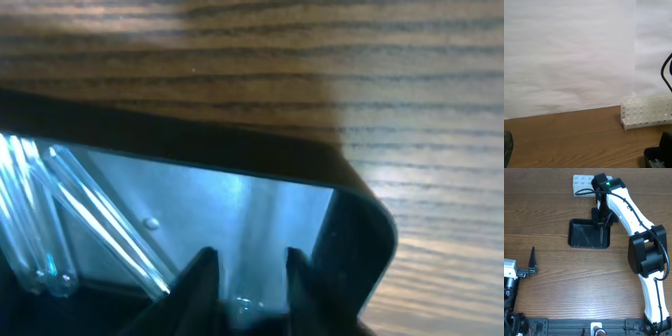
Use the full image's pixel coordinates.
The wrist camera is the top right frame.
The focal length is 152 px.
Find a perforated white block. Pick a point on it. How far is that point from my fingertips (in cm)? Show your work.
Where the fingertips would meet: at (585, 140), depth ~ 9.6 cm
Perforated white block: at (648, 112), depth ~ 51.0 cm
Forward = object depth - fingertip depth = 51.0 - 9.6 = 41.4 cm
Right of the fingertips ~ 21.2 cm
Down from the fingertips ~ 5.8 cm
Distance = sqrt(forward**2 + right**2 + down**2) = sqrt(41.4**2 + 21.2**2 + 5.8**2) = 46.9 cm
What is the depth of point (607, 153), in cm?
42.5
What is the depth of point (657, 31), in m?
0.606
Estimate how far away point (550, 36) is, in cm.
56.1
